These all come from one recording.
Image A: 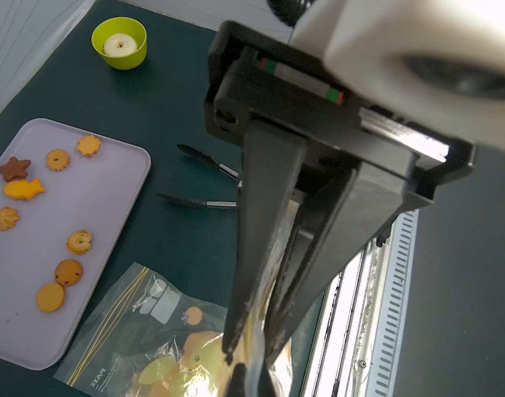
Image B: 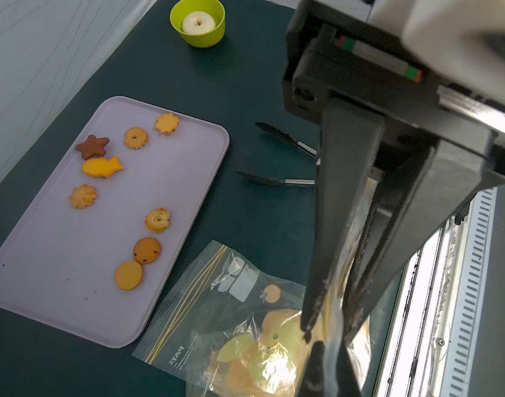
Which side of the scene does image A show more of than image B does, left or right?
right
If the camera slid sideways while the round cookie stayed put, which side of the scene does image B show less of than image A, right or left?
right
